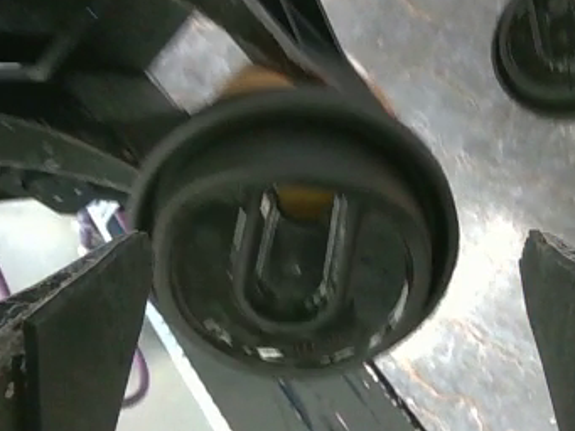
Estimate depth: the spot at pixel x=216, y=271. 17.4 centimeters
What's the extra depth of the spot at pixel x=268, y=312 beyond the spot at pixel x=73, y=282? 6.2 centimeters
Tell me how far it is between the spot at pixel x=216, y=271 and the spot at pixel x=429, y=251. 5.5 centimeters
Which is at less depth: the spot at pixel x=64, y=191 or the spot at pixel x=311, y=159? the spot at pixel x=311, y=159
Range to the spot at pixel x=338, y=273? 16.8 centimeters
